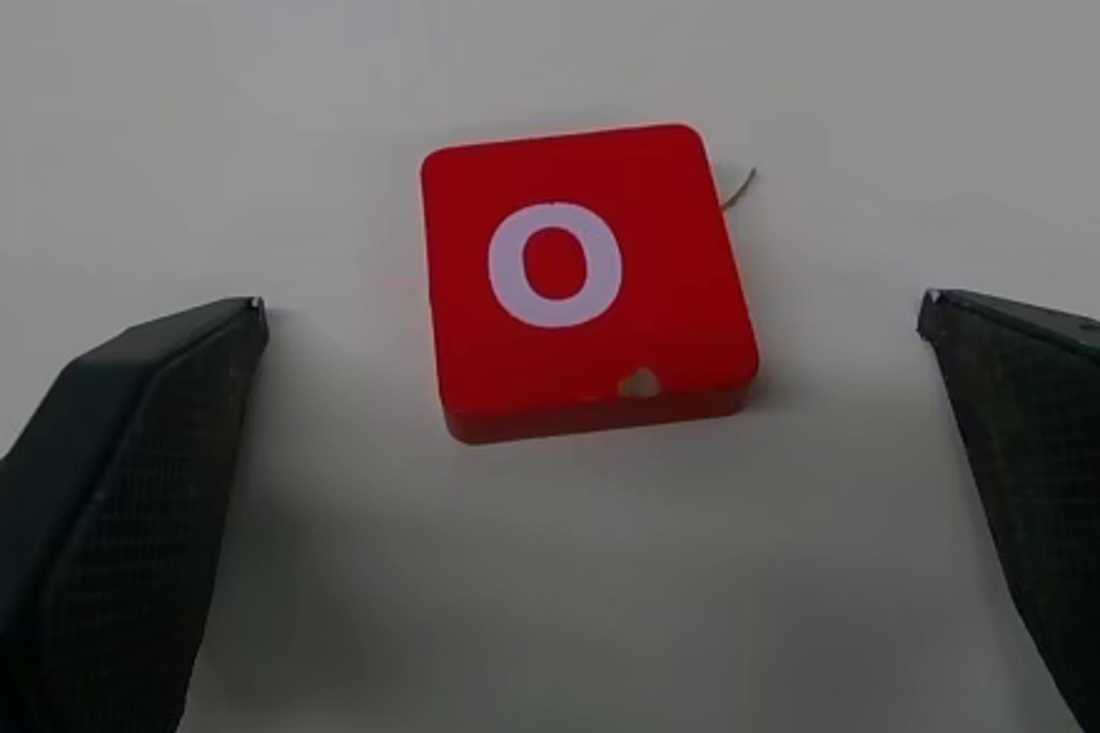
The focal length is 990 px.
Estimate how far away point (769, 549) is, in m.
0.10
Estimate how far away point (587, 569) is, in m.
0.10
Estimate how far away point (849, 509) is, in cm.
10.2
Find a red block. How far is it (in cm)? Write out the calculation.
Position in the image: (589, 310)
Edge pixels: (432, 299), (734, 265)
Size in pixels = sqrt((734 - 432)^2 + (299 - 265)^2) = 304 px
Physical size: about 3.2 cm
Distance from the camera = focal length * physical size / size in pixels = 990 * 3.2 / 304 = 10.4 cm
